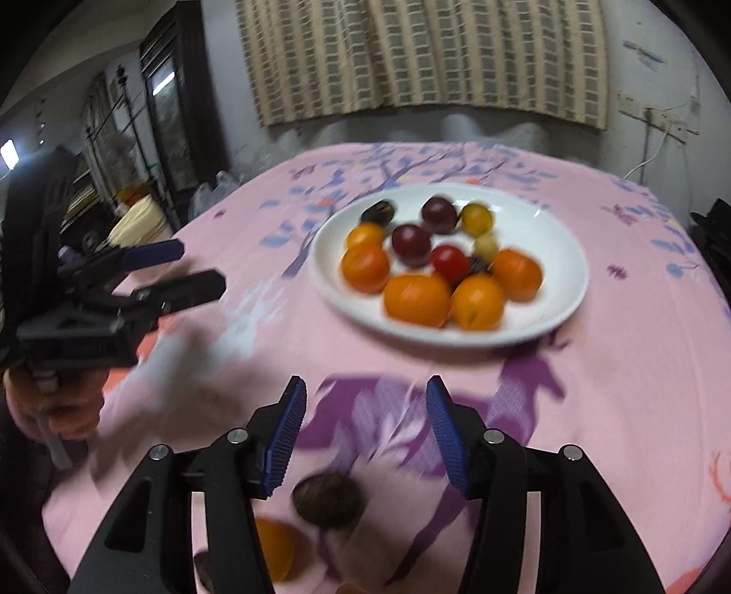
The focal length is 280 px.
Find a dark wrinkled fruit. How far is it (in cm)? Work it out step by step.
Pixel: (377, 212)
Edge pixels: (365, 209), (394, 215)
Size in pixels = sqrt((394 - 365)**2 + (215 - 209)**2) = 30 px
Real size ~ 3.0 cm
Distance = focal length * real size / size in pixels = 280 * 3.0 / 30 = 28.0 cm
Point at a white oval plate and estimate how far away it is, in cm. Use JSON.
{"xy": [562, 255], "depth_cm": 21.9}
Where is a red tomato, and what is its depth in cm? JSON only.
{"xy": [449, 261], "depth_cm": 18.1}
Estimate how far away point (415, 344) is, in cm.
19.6
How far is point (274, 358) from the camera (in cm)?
20.8
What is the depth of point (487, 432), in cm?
7.6
